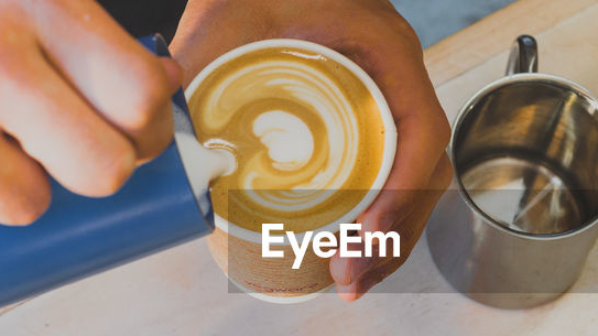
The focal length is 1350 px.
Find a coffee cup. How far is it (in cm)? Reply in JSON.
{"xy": [287, 158], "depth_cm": 49.3}
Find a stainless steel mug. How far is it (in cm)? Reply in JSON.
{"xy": [525, 187], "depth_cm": 62.6}
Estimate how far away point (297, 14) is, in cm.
53.2
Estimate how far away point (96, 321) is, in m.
0.589
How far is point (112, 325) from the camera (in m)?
0.589
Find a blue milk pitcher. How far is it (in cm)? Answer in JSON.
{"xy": [76, 229], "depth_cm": 42.6}
